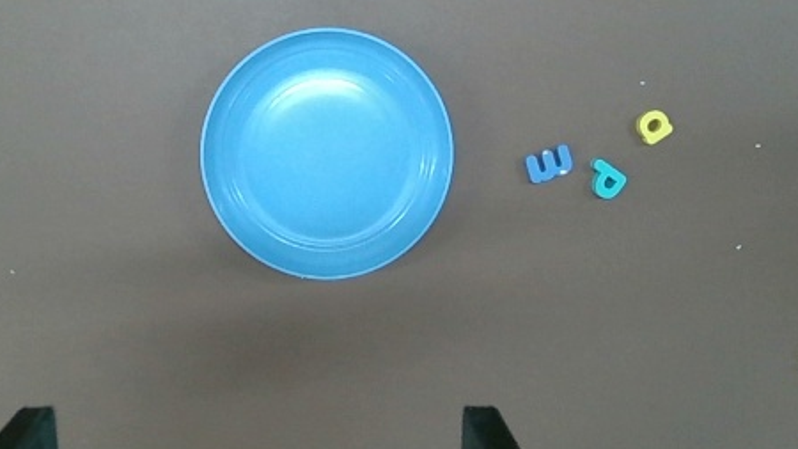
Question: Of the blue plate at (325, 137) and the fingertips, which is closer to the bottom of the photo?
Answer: the fingertips

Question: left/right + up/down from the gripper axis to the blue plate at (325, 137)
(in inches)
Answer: 1.0 inches to the right / 1.9 inches up

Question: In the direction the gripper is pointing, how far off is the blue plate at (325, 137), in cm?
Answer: approximately 39.6 centimetres

